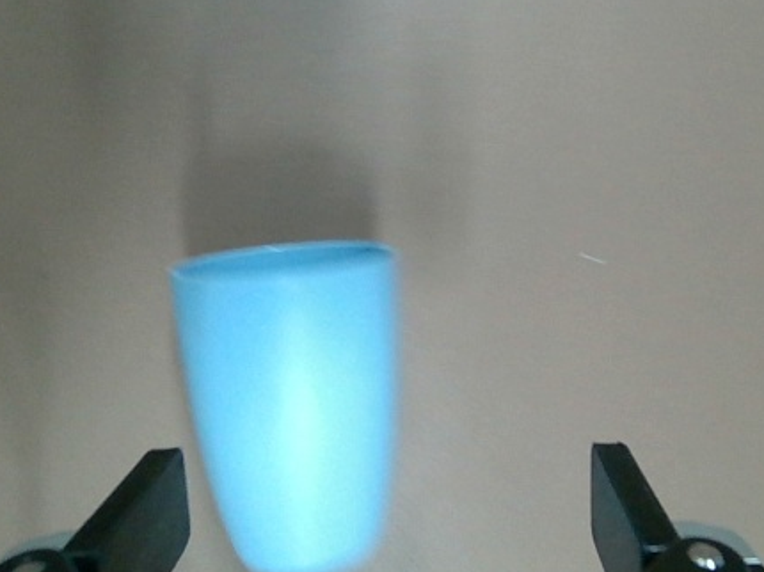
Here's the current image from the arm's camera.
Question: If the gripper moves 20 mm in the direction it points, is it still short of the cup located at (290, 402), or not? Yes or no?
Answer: yes

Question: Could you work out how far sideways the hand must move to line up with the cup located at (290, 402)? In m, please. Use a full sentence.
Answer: Measured sideways from the fingers, the position of the cup located at (290, 402) is 0.032 m to the left.

